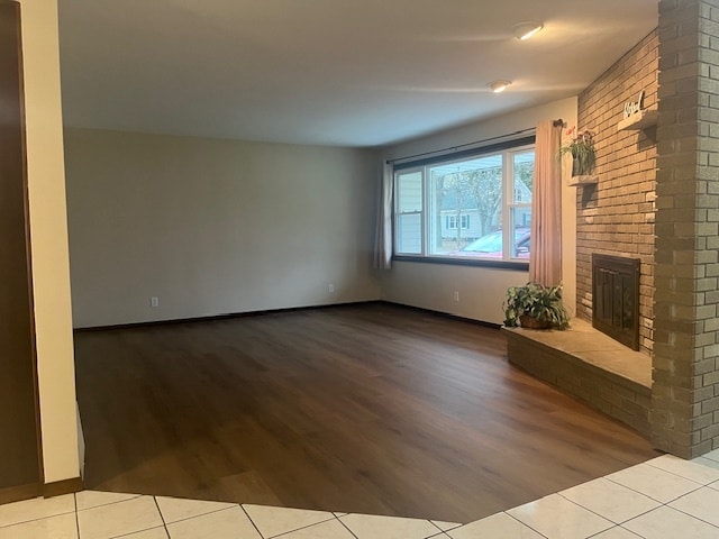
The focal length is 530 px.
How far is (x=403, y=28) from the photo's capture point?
10.5ft

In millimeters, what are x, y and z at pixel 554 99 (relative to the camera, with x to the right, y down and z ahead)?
(1896, -1655, 5117)

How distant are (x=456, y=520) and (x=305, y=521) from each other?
0.63 m

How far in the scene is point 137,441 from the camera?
9.93 feet

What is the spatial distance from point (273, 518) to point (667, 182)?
8.34ft

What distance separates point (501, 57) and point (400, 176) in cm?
413

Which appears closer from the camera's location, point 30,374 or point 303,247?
point 30,374

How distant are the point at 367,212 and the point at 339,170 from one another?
0.80 metres

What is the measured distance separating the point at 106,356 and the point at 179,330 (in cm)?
131

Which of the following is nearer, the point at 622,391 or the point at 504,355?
the point at 622,391

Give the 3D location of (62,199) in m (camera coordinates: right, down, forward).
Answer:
(-1.34, -0.32, 2.38)

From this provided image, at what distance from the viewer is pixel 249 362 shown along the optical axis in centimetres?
479

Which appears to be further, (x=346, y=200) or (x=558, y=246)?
(x=346, y=200)

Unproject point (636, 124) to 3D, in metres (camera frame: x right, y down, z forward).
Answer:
(1.76, -0.92, 3.34)

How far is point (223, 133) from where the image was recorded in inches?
255

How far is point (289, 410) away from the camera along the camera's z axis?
11.5 feet

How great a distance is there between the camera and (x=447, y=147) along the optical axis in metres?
6.73

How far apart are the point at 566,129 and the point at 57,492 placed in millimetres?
4866

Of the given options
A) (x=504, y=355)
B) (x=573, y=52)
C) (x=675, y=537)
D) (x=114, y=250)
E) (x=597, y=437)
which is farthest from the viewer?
(x=114, y=250)

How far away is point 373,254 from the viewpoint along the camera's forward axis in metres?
8.25

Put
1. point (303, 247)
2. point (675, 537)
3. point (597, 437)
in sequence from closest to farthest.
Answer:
point (675, 537) → point (597, 437) → point (303, 247)

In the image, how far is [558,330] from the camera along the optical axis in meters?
4.48

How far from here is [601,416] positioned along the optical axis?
10.9ft
